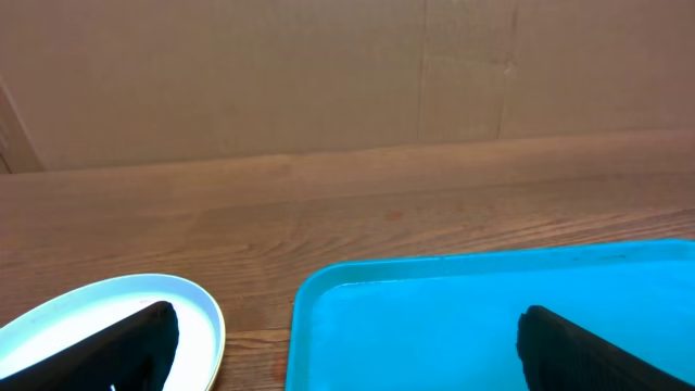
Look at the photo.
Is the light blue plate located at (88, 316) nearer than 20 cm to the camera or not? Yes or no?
no

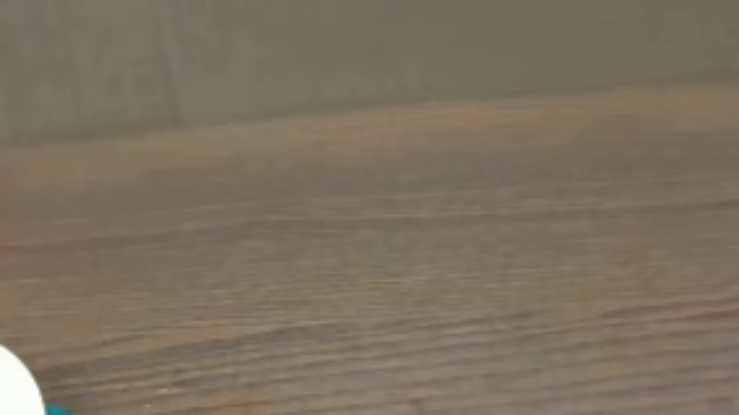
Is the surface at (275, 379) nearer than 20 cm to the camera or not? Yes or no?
no

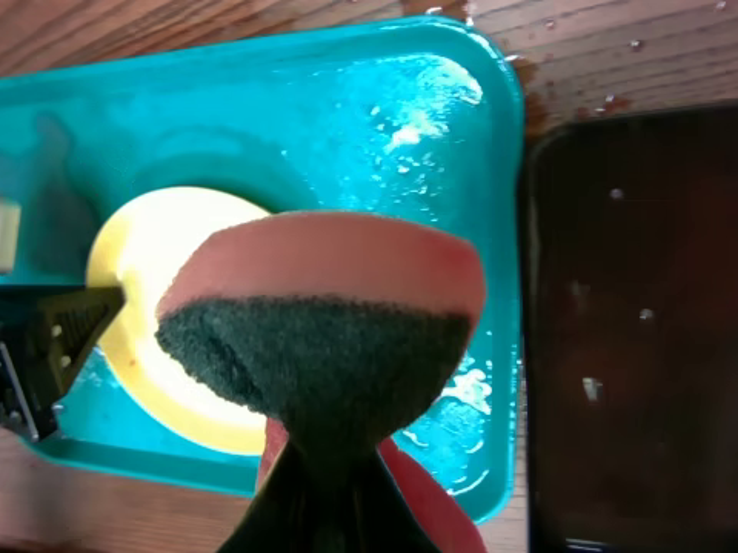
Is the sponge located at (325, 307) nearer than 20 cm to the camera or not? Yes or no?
yes

